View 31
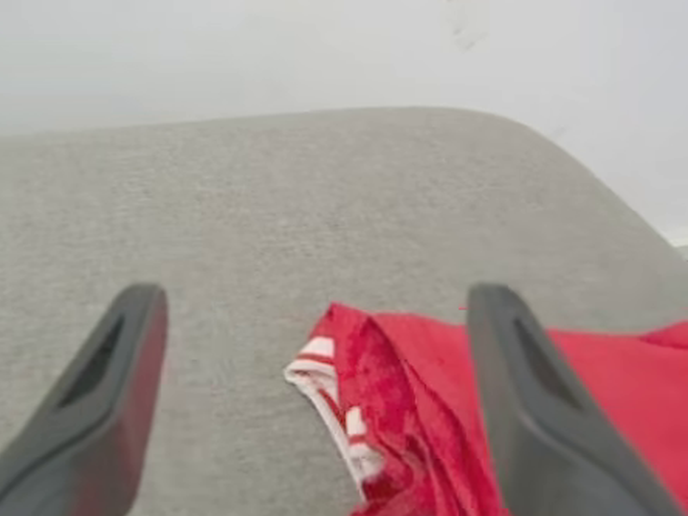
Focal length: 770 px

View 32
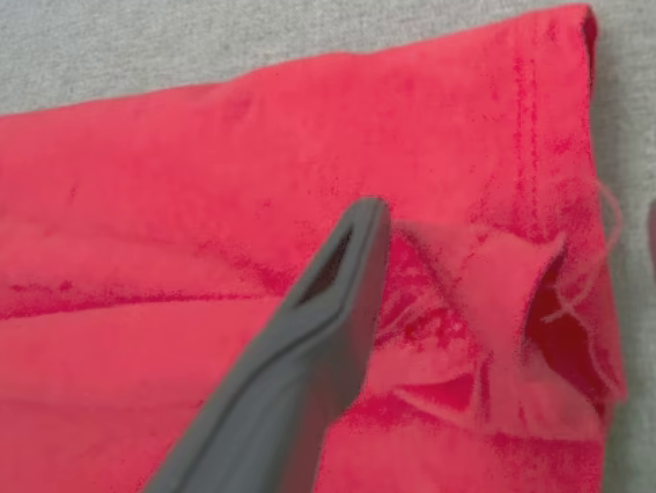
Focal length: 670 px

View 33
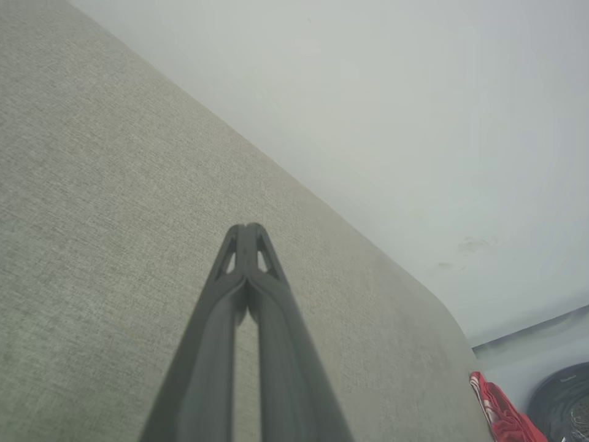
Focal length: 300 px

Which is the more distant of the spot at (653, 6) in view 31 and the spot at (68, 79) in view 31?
The spot at (653, 6) in view 31.

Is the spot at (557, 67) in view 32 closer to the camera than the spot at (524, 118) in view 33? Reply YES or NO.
YES.

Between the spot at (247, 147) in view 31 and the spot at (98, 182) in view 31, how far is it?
8.2 centimeters.

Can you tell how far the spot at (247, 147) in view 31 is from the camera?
40.4 centimeters.

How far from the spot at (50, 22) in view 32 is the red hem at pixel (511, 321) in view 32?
21.3 centimeters.

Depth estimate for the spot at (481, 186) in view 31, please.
38.7 centimeters.

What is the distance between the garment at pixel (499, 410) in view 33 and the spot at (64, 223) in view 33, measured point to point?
62.4 centimeters.

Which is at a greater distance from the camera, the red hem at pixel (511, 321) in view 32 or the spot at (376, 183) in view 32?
The spot at (376, 183) in view 32.

